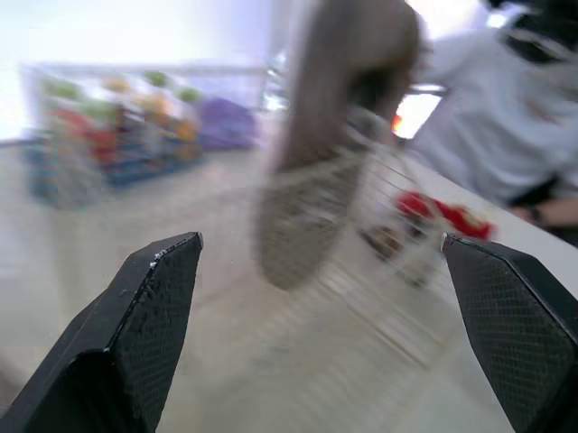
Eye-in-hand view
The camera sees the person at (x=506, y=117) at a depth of 0.863 m.
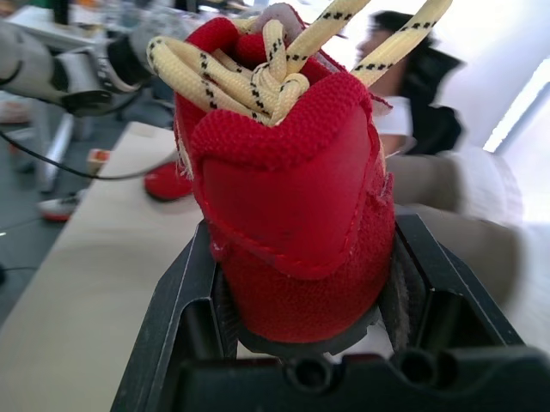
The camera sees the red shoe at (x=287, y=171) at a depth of 0.055 m.
